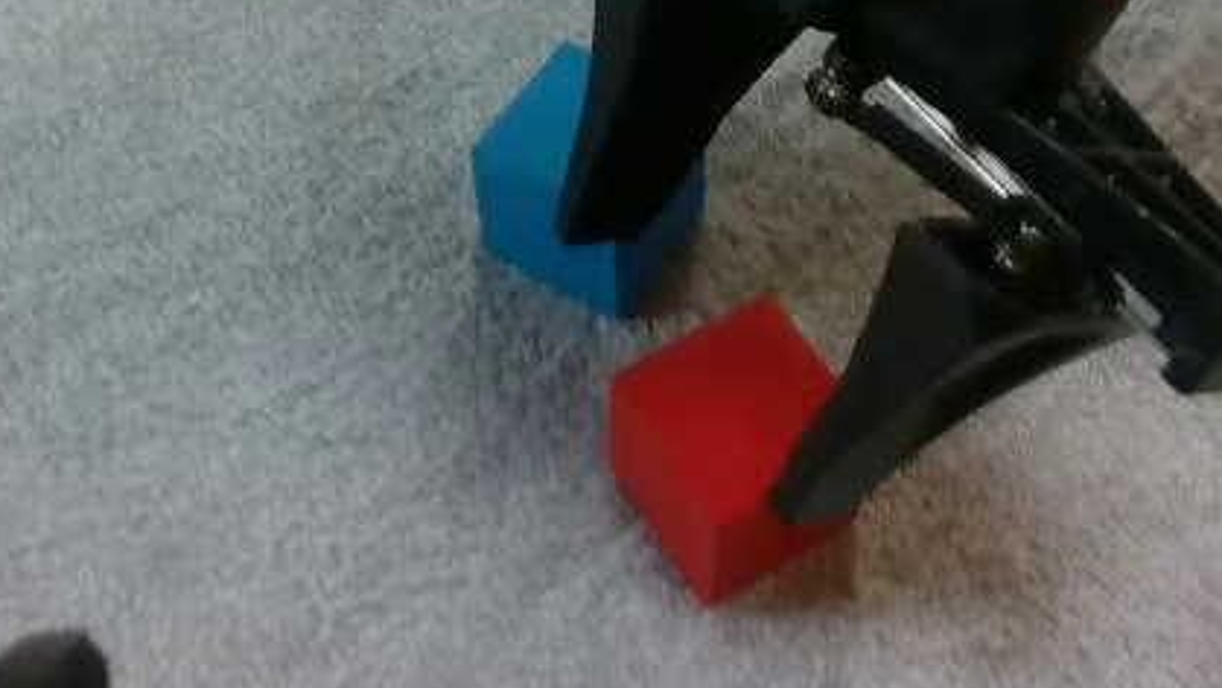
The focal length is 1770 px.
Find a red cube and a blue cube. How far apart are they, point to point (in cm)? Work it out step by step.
Red cube: at (707, 415), depth ≈ 34.5 cm
Blue cube: at (520, 158), depth ≈ 40.0 cm
Gap across the image ≈ 6.2 cm
Depth gap = 40.0 − 34.5 = 5.5 cm
Straight-line distance = √(gap across the image² + depth gap²) = √(6.2² + 5.5²) = 8.3 cm
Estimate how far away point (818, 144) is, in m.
0.42
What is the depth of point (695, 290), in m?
0.40
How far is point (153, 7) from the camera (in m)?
0.48
